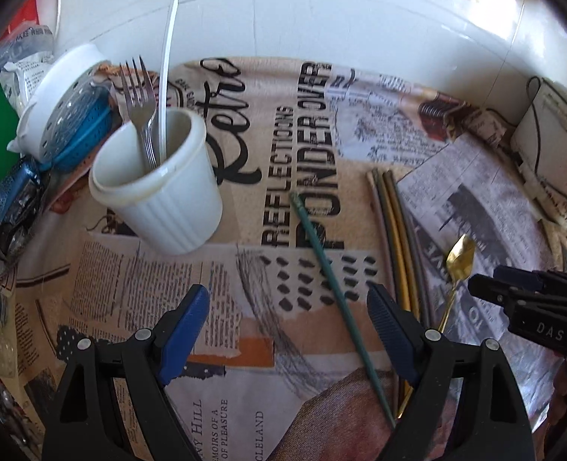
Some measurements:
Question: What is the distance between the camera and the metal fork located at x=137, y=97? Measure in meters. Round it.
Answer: 0.13 m.

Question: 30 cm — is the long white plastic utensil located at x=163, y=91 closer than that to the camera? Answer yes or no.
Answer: Yes.

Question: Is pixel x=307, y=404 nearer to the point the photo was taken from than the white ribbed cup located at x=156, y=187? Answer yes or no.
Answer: No.

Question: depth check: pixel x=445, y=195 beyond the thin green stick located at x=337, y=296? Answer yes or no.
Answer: Yes.

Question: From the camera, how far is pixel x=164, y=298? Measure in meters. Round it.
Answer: 0.17 m.

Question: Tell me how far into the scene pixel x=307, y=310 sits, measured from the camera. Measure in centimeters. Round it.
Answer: 16 cm.

